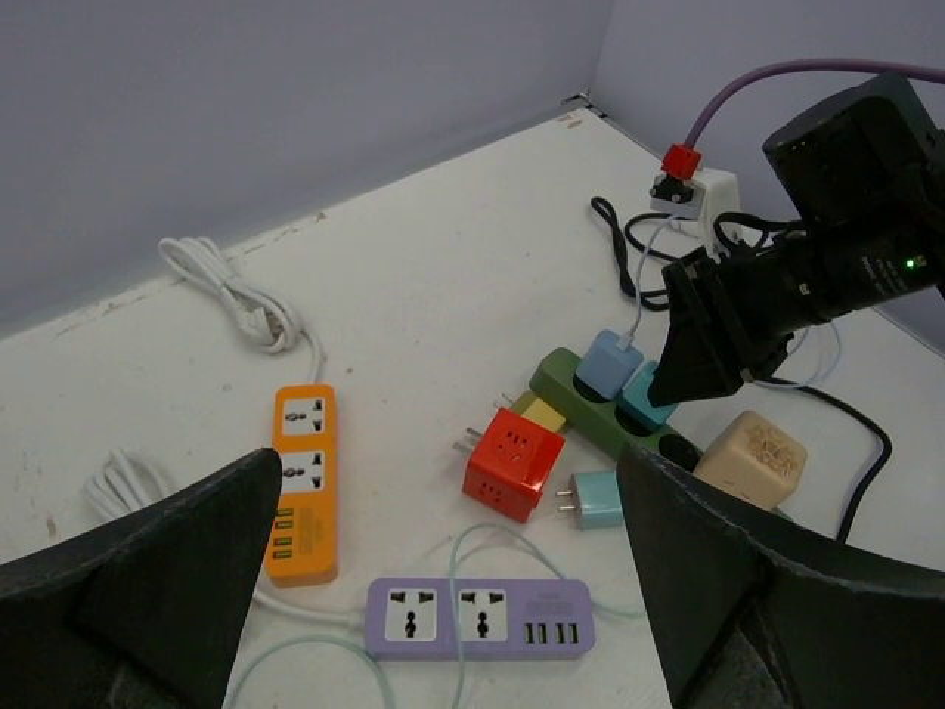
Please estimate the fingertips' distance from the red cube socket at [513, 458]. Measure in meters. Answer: 0.30 meters
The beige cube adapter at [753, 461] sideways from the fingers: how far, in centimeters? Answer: Right: 20 centimeters
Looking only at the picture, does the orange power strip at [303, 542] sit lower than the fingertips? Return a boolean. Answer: True
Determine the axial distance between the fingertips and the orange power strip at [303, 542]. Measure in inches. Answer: 4 inches
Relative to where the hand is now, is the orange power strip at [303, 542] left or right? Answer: Left
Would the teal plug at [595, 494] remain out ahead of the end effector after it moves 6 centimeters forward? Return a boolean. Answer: True
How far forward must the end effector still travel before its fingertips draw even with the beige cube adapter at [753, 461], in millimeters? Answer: 137 millimeters
